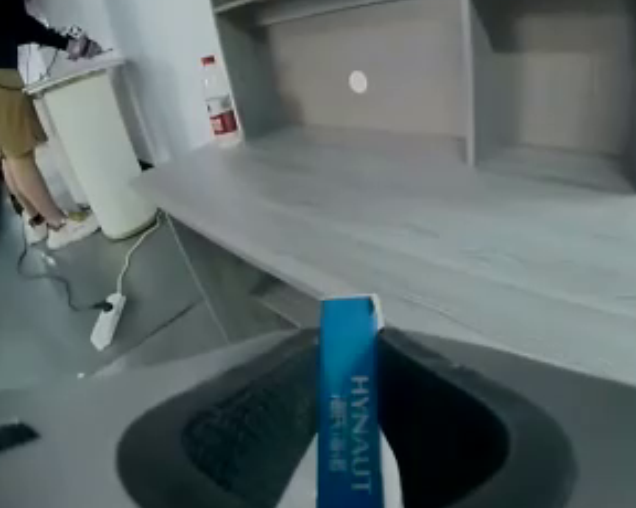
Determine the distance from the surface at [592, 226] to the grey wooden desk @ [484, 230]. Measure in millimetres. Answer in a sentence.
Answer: The estimated distance from the grey wooden desk @ [484, 230] to the surface at [592, 226] is 127 millimetres.
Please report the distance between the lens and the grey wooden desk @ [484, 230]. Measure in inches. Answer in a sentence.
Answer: The grey wooden desk @ [484, 230] sits 14 inches from the camera.
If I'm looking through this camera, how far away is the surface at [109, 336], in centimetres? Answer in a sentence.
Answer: In this image, the depth of the surface at [109, 336] is roughly 94 centimetres.
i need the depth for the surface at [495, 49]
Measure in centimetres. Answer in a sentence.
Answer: The range from the camera to the surface at [495, 49] is 43 centimetres.
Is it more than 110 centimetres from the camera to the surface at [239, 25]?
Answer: no
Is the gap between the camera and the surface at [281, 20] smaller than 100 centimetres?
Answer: yes
